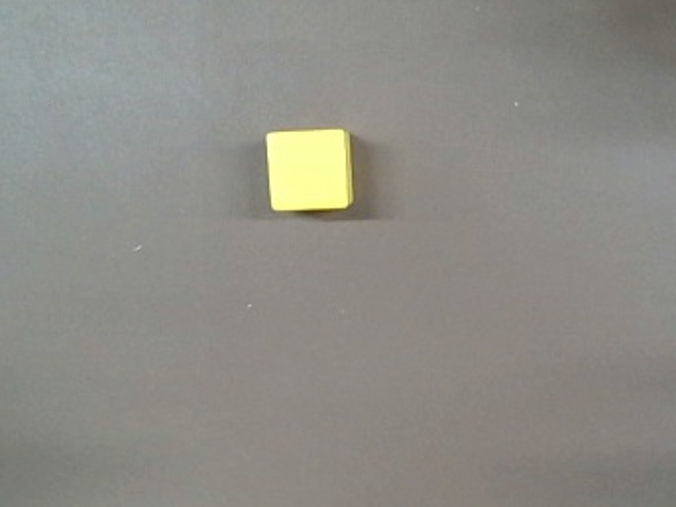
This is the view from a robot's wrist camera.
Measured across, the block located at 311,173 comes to 54 mm.
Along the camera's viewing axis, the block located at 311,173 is 480 mm out.
